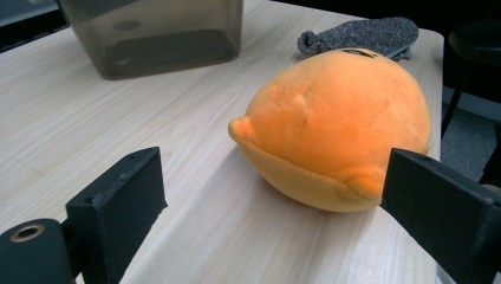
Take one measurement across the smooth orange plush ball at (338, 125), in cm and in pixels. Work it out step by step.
Real size ≈ 12.2 cm
Edges: (280, 190), (396, 62)
Size in the image = √((396 - 280)² + (190 - 62)²) = 173 px
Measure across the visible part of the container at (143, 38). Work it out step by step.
Real size ≈ 19.6 cm
Edges: (78, 39), (240, 39)
Size in the image = 240 - 78 = 162 px
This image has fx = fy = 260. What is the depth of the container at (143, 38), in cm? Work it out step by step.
Depth = focal length × real size / size in the image = 260 × 19.6 / 162 = 31.5 cm
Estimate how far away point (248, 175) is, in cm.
23.2
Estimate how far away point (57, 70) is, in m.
0.358
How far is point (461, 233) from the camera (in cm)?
6.6
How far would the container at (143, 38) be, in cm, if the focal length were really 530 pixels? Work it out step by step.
Depth = focal length × real size / size in the image = 530 × 19.6 / 162 = 64.1 cm
